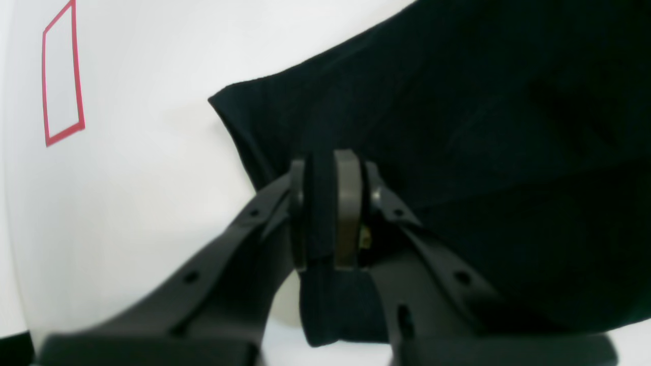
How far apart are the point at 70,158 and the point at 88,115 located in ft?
0.21

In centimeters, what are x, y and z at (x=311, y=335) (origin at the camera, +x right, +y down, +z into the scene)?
(-1.3, 9.6, 17.6)

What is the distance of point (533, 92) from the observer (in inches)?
5.13

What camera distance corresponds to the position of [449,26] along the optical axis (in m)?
0.15

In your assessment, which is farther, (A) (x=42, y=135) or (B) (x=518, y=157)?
(A) (x=42, y=135)

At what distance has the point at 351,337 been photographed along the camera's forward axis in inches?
6.62

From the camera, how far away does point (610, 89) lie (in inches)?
4.65

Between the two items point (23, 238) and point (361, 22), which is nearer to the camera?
point (361, 22)

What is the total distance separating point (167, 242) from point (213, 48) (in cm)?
17.6

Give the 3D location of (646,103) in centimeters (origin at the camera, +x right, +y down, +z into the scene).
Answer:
(13.3, -3.5, 11.3)

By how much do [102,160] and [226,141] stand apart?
18.3cm

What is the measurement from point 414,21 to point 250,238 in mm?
149

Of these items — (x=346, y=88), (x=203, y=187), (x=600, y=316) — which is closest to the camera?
(x=600, y=316)

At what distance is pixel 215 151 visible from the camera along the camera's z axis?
0.23 m

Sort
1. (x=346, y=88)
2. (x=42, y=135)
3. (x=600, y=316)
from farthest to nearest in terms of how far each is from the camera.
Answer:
(x=42, y=135) > (x=346, y=88) > (x=600, y=316)

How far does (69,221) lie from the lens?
0.33 metres

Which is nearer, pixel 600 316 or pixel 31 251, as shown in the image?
pixel 600 316

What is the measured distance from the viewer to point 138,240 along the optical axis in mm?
271

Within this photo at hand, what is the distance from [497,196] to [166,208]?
26.2 centimetres

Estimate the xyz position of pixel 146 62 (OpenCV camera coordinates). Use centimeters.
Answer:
(-18.1, -12.1, 26.9)

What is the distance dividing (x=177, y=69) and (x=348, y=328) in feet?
0.84

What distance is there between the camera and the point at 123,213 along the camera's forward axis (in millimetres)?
283

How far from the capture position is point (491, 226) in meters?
0.14
